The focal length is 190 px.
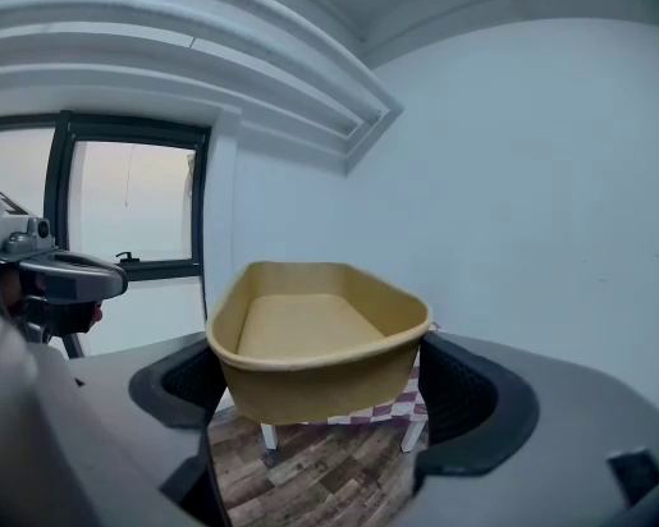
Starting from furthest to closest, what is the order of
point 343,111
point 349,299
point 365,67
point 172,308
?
point 343,111, point 172,308, point 365,67, point 349,299

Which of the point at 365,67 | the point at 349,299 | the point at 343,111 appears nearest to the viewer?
the point at 349,299

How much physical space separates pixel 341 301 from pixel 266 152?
1.166 meters

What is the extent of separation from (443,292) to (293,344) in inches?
47.52

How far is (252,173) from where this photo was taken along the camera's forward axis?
0.993m

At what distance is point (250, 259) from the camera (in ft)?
3.530

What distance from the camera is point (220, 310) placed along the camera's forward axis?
93 millimetres

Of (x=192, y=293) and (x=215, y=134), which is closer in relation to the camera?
(x=215, y=134)

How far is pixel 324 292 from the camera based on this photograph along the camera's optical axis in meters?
0.190

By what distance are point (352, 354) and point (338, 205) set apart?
4.987ft

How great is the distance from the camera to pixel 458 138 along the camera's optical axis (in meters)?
0.871

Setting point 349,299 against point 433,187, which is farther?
point 433,187

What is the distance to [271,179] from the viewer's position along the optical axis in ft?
3.552

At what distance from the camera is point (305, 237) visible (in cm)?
132.7

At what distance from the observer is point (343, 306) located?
0.166 metres

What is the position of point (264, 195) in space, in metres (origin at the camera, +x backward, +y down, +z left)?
(-1.070, -0.404, 0.392)

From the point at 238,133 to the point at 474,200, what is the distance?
135.3 cm

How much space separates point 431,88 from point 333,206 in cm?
111.8

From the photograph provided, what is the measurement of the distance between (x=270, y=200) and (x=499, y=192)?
1.307 metres

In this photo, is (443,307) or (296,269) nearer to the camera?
(296,269)

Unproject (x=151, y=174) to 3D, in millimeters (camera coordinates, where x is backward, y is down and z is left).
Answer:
(-803, -485, 1041)

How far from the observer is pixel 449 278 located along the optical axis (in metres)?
1.055

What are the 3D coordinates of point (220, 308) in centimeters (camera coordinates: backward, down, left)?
(-9.4, 2.5, 5.7)
